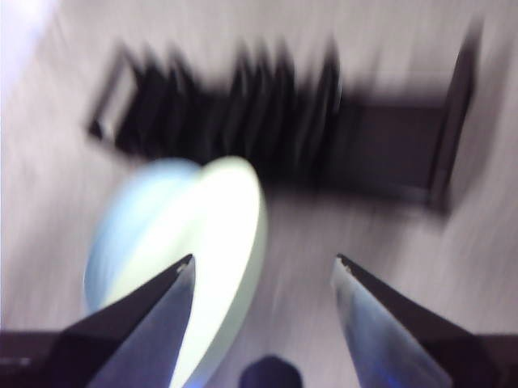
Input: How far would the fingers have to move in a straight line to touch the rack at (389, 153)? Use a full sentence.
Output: The rack at (389, 153) is located 0.245 m from the end effector's fingertips.
